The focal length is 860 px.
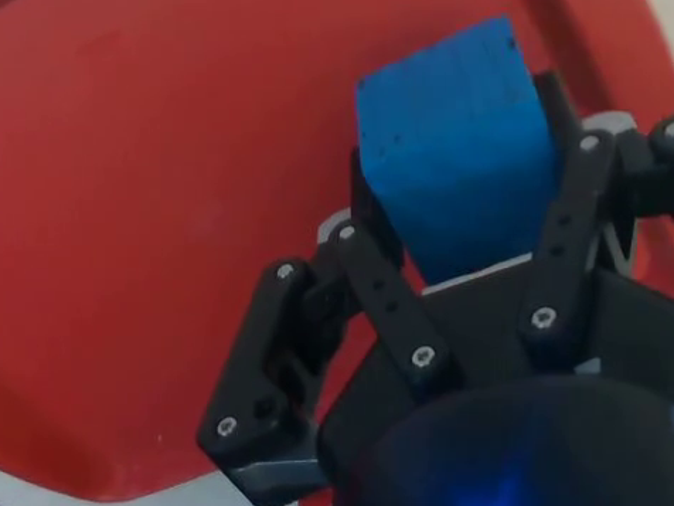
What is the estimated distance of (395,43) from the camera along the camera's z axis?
0.32 m

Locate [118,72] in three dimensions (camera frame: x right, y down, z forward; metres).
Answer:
(-0.086, -0.071, 0.341)

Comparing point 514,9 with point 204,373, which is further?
point 204,373

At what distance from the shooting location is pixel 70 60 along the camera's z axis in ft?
1.11

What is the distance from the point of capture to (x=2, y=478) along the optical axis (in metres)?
0.52

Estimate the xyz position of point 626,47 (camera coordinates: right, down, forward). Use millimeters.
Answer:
(97, -69, 289)

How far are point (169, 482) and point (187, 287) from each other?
0.462 feet

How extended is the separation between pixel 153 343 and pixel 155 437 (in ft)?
0.24

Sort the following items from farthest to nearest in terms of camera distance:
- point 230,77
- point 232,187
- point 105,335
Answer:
point 105,335 → point 232,187 → point 230,77

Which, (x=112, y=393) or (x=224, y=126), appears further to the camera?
(x=112, y=393)

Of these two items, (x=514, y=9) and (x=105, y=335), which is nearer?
(x=514, y=9)

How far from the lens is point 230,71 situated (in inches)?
13.24

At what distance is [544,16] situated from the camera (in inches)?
12.07

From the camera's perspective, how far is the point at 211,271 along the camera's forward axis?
40.0 cm

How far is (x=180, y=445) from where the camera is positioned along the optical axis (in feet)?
1.57

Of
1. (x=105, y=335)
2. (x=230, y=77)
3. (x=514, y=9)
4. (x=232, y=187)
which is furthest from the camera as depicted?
(x=105, y=335)

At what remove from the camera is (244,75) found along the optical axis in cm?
33.7

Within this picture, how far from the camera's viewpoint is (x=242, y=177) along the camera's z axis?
0.37m

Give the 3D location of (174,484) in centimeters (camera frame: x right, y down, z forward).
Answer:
(-9.1, 13.0, 48.7)

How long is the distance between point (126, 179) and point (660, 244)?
0.23m

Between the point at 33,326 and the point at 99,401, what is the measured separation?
0.191 ft

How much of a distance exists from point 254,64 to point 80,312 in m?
0.17

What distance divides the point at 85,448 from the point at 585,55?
1.129 ft
